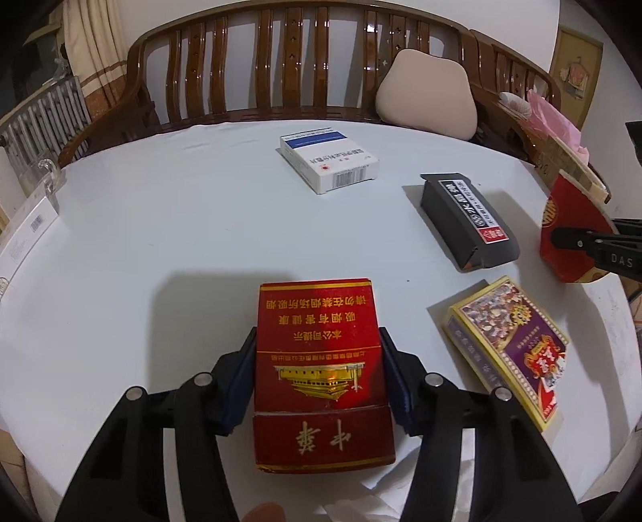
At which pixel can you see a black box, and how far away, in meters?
[466, 220], 0.150 meters

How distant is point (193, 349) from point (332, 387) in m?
0.082

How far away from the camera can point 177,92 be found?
0.820m

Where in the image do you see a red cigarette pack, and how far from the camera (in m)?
(321,361), 0.099 m

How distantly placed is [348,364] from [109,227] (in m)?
0.246

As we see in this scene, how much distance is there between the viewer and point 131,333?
0.121 m

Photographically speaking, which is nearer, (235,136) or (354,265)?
(354,265)

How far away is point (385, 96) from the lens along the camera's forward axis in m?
0.761

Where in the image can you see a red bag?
(580, 209)

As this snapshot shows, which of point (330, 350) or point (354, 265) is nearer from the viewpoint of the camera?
point (330, 350)

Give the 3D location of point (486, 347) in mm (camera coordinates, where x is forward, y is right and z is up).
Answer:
(98, 83, -39)

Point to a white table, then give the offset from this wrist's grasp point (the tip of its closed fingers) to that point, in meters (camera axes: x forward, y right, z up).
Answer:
[161,225], offset (0.045, -0.134, 0.073)

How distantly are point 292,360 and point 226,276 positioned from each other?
0.078 meters

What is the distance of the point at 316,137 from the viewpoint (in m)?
0.220

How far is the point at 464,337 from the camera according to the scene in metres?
0.113

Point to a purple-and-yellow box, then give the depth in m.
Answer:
(509, 345), 0.094 m

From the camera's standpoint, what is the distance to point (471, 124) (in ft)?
2.319

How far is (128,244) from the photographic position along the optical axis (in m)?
0.163

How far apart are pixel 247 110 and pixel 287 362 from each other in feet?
3.824

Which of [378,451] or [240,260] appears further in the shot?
[240,260]

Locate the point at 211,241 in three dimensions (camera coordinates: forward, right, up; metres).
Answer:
(0.166, -0.078, 0.021)

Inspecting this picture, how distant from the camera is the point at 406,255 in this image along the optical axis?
16.2cm

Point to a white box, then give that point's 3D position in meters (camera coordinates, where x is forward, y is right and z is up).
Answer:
[329,160], at (0.195, 0.009, 0.093)
